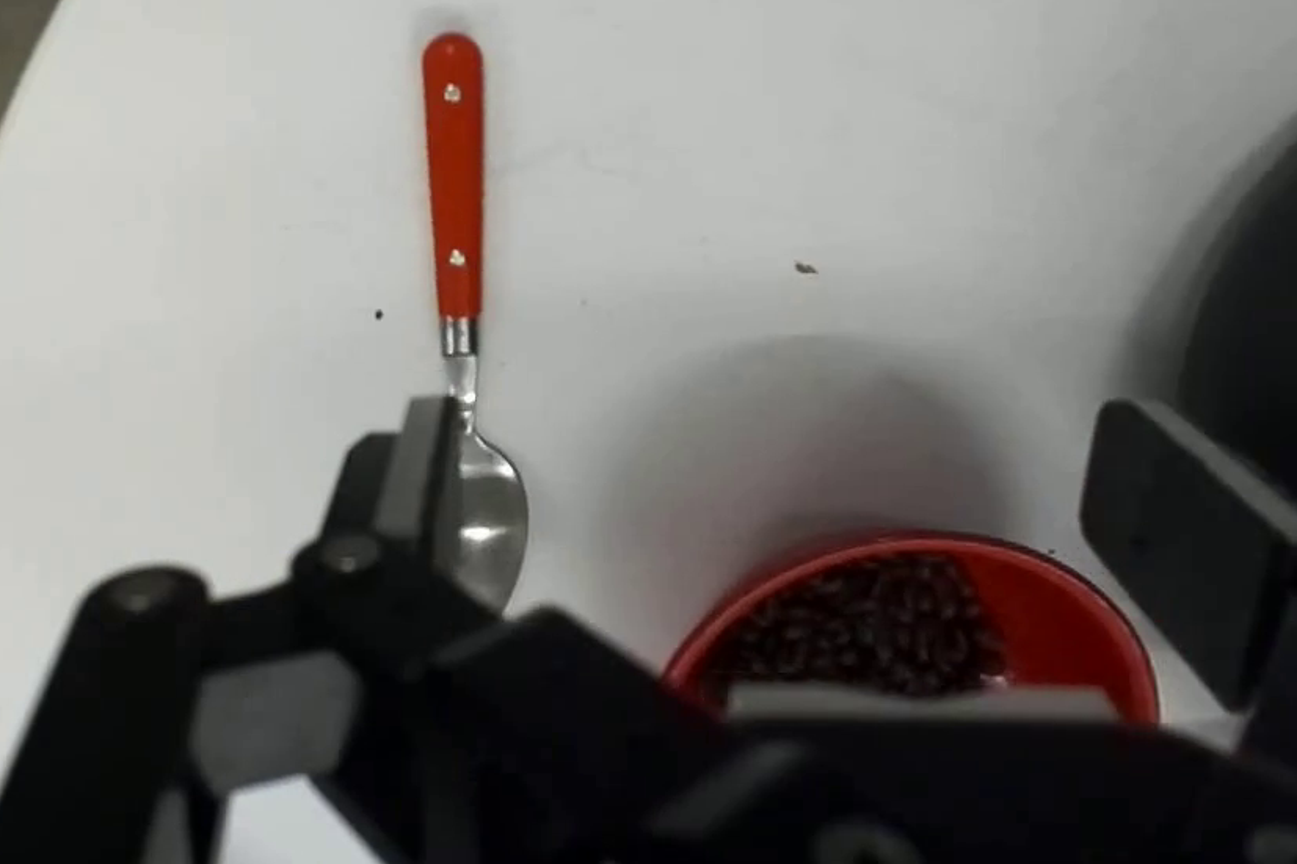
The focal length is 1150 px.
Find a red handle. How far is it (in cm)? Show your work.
Position in the image: (450, 63)
Endpoints: (451, 33), (461, 317)
Size in the image = sqrt((461 - 451)^2 + (317 - 33)^2) = 284 px
True size: about 8.4 cm
Depth = focal length * true size / size in the image = 1150 * 8.4 / 284 = 34.0 cm
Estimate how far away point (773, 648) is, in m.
0.39
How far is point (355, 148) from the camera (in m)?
0.34
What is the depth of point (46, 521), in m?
0.38
